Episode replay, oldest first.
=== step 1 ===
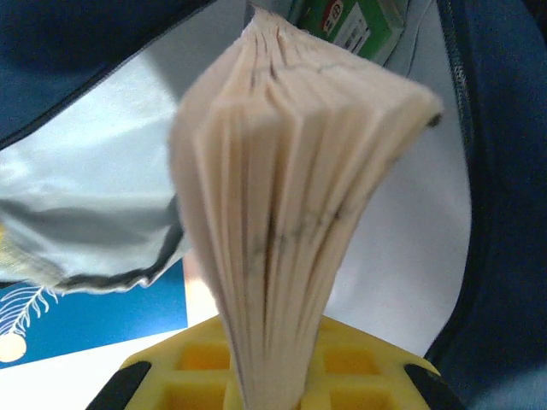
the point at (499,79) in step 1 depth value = 15 cm.
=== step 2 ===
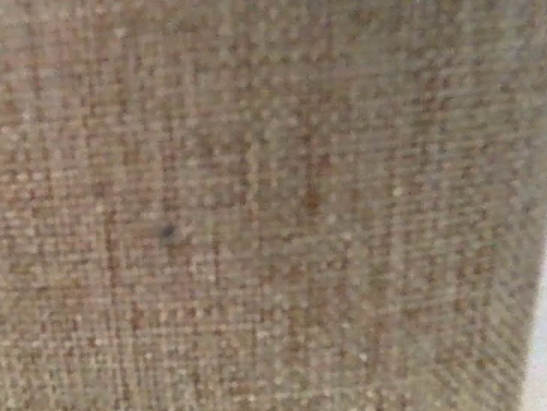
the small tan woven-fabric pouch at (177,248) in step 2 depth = 5 cm.
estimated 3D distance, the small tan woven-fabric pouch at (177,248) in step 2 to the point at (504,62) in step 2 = 3 cm.
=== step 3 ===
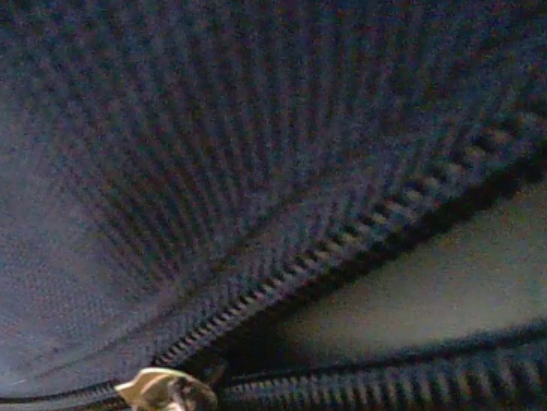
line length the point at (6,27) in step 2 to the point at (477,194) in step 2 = 4 cm.
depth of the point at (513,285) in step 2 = 5 cm.
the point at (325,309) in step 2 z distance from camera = 5 cm.
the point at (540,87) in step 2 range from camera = 5 cm.
